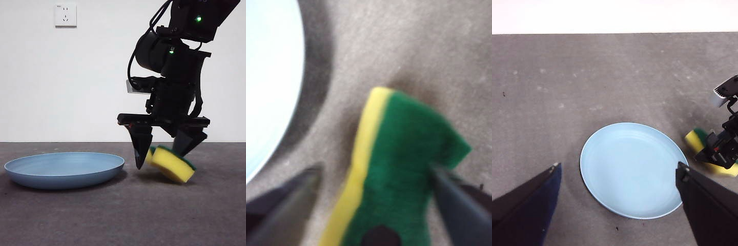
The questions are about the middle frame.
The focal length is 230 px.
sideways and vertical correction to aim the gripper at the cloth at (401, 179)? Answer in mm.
Right: 14 millimetres and down: 6 millimetres.

